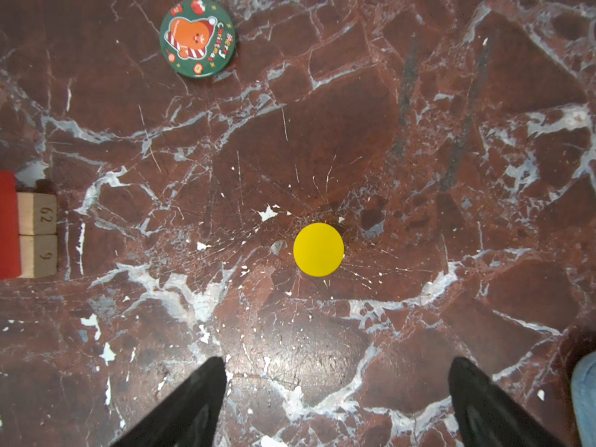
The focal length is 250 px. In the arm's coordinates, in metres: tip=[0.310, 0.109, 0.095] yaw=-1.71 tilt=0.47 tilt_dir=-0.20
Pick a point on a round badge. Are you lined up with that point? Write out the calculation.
Round badge: at (197, 38)
Going straight down, the gripper lands at: (327, 300)
Offset right in the image ≈ -0.086 m
Offset up in the image ≈ 0.165 m
Image right, in the arm's axes = (cos(yaw), sin(yaw)) = (cos(-1.71), sin(-1.71)) = (-0.139, -0.990)
Image up, in the arm's axes = (-sin(yaw), cos(yaw)) = (0.990, -0.139)
Move = offset right · image right + offset up · image up = -0.086 · (-0.139, -0.990) + 0.165 · (0.990, -0.139) = (0.175, 0.062) m
New position = tip + move = (0.310, 0.109) + (0.175, 0.062) = (0.485, 0.171) m
Distance to move = √(0.175² + 0.062²) = 0.186 m
Lined up (within 0.02 m)? 0.186 ≥ 0.02, so no
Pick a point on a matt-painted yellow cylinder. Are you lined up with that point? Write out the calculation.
Matt-painted yellow cylinder: at (318, 250)
Going straight down, the gripper lands at: (327, 300)
Offset right in the image ≈ -0.006 m
Offset up in the image ≈ 0.037 m
Image right, in the arm's axes = (cos(yaw), sin(yaw)) = (cos(-1.71), sin(-1.71)) = (-0.139, -0.990)
Image up, in the arm's axes = (-sin(yaw), cos(yaw)) = (0.990, -0.139)
Move = offset right · image right + offset up · image up = -0.006 · (-0.139, -0.990) + 0.037 · (0.990, -0.139) = (0.037, 0.001) m
New position = tip + move = (0.310, 0.109) + (0.037, 0.001) = (0.347, 0.110) m
Distance to move = √(0.037² + 0.001²) = 0.037 m
Lined up (within 0.02 m)? 0.037 ≥ 0.02, so no
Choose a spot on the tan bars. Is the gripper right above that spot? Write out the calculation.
Tan bars: at (37, 221)
Going straight down, the gripper lands at: (327, 300)
Offset right in the image ≈ -0.182 m
Offset up in the image ≈ 0.053 m
Image right, in the arm's axes = (cos(yaw), sin(yaw)) = (cos(-1.71), sin(-1.71)) = (-0.139, -0.990)
Image up, in the arm's axes = (-sin(yaw), cos(yaw)) = (0.990, -0.139)
Move = offset right · image right + offset up · image up = -0.182 · (-0.139, -0.990) + 0.053 · (0.990, -0.139) = (0.078, 0.173) m
New position = tip + move = (0.310, 0.109) + (0.078, 0.173) = (0.388, 0.282) m
Distance to move = √(0.078² + 0.173²) = 0.190 m
Lined up (within 0.02 m)? 0.190 ≥ 0.02, so no
